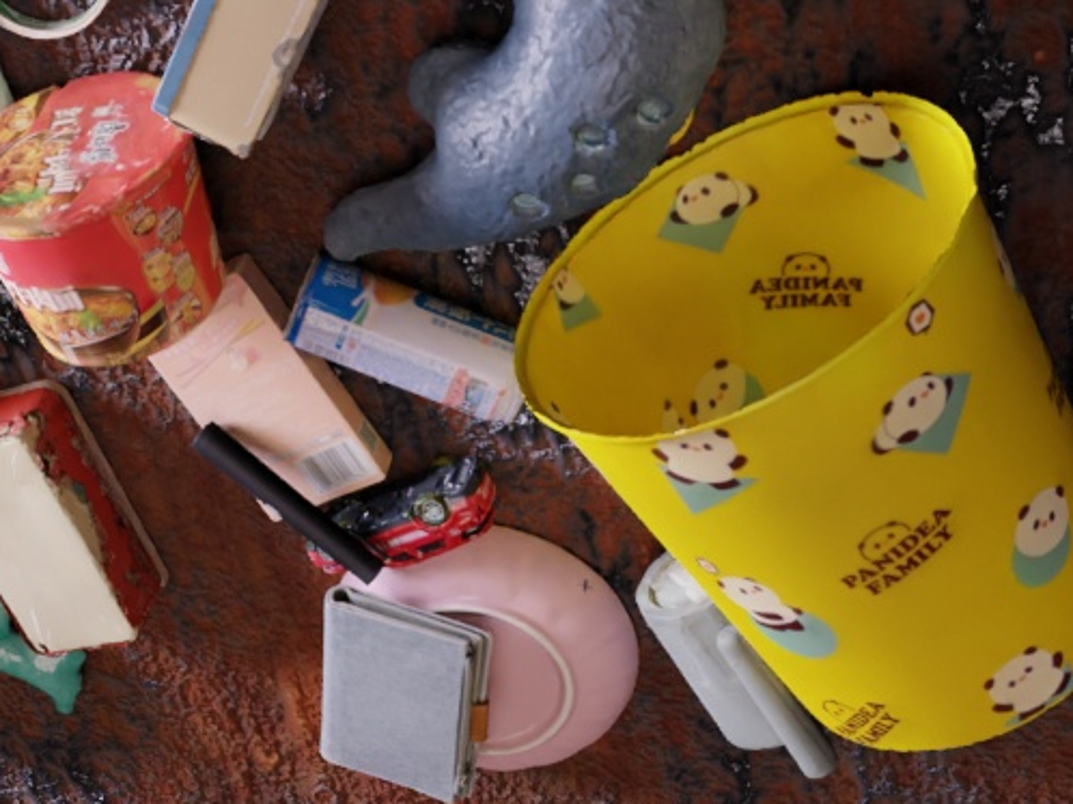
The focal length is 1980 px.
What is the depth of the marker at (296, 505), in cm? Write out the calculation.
Edge pixels: (198, 431), (377, 574)
True size across the line of sight ~ 13.2 cm
Size in the image = sqrt((377 - 198)**2 + (574 - 431)**2) = 229 px
Depth = focal length * true size / size in the image = 1980 * 13.2 / 229 = 114.1 cm
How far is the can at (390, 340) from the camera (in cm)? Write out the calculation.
Edge pixels: (291, 309), (523, 401)
True size across the line of sight ~ 13.6 cm
Size in the image = sqrt((523 - 291)**2 + (401 - 309)**2) = 250 px
Depth = focal length * true size / size in the image = 1980 * 13.6 / 250 = 107.7 cm
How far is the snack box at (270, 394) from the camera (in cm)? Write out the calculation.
Edge pixels: (226, 273), (382, 482)
True size across the line of sight ~ 15.1 cm
Size in the image = sqrt((382 - 226)**2 + (482 - 273)**2) = 261 px
Depth = focal length * true size / size in the image = 1980 * 15.1 / 261 = 114.6 cm
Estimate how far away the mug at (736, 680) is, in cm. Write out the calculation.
Edge pixels: (644, 575), (819, 779)
True size across the line of sight ~ 15.0 cm
Size in the image = sqrt((819 - 644)**2 + (779 - 575)**2) = 269 px
Depth = focal length * true size / size in the image = 1980 * 15.0 / 269 = 110.4 cm
